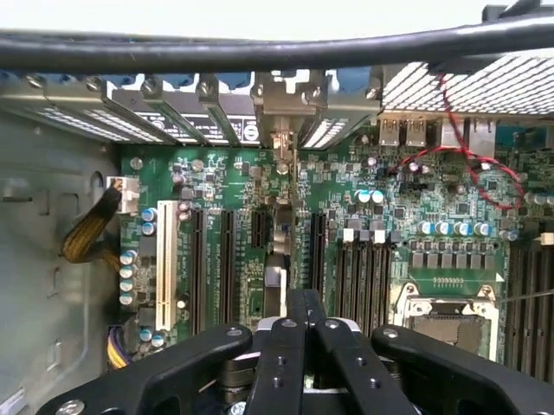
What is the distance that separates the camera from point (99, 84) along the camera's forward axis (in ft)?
0.401

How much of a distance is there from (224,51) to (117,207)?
133 millimetres

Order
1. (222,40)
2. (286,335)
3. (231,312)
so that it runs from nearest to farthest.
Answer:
(222,40)
(286,335)
(231,312)

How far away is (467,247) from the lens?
240mm

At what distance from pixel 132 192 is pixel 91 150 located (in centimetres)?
3.4

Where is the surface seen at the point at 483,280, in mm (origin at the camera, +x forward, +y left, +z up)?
(242, -148, -50)

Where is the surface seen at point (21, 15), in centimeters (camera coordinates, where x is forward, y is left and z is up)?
(8.0, 6.1, 4.7)

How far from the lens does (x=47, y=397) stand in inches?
6.85

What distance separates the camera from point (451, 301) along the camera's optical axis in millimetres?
234

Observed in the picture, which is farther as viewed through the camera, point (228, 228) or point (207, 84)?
point (228, 228)

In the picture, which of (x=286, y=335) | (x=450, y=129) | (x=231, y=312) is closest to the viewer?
(x=286, y=335)

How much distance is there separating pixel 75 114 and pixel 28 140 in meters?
0.030

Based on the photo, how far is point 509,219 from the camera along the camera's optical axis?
241mm

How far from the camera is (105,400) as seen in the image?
0.073m

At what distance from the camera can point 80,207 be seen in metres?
0.201

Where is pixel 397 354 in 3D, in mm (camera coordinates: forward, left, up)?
(101, -36, -43)

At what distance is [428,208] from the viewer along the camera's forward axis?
239 mm

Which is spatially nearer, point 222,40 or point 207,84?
point 222,40

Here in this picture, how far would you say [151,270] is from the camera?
236 mm

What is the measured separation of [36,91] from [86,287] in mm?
129

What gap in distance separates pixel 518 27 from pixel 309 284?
190 millimetres

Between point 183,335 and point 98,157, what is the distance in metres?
0.133
